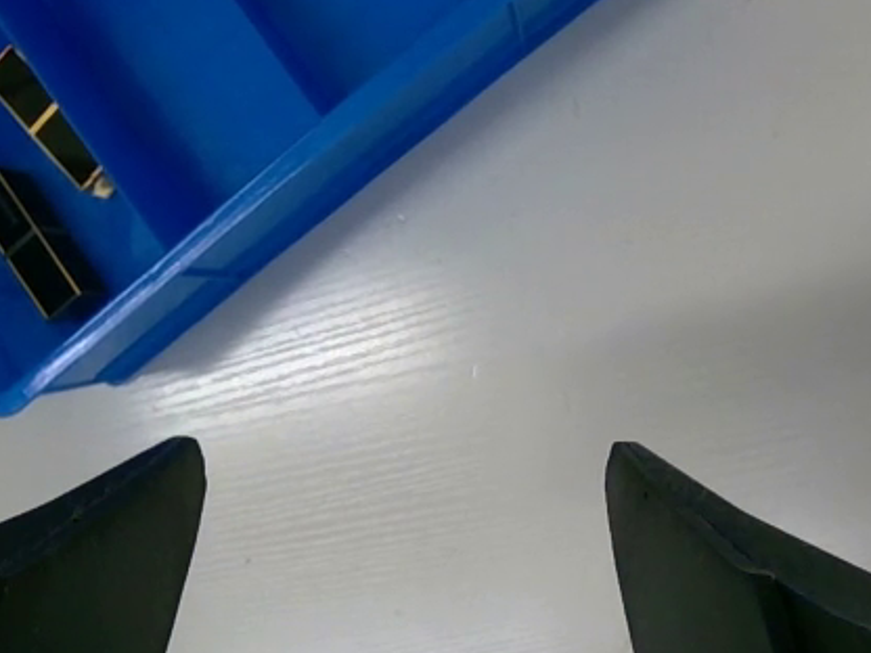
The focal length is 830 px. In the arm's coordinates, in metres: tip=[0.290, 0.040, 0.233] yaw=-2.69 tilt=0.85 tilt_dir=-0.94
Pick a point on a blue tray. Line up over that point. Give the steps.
Blue tray: at (250, 28)
Going straight down, the gripper lands at: (524, 377)
Gap right in the image ≈ -0.124 m
Gap up in the image ≈ 0.158 m
Image right, in the arm's axes = (cos(yaw), sin(yaw)) = (cos(-2.69), sin(-2.69)) = (-0.900, -0.436)
Image up, in the arm's axes = (-sin(yaw), cos(yaw)) = (0.436, -0.900)
Move = gap right · image right + gap up · image up = -0.124 · (-0.900, -0.436) + 0.158 · (0.436, -0.900) = (0.180, -0.088) m
New position = tip + move = (0.290, 0.040) + (0.180, -0.088) = (0.470, -0.048) m
Length of the move = √(0.180² + (-0.088)²) = 0.200 m
Lined up before the move (within 0.02 m)? 0.200 ≥ 0.02, so no
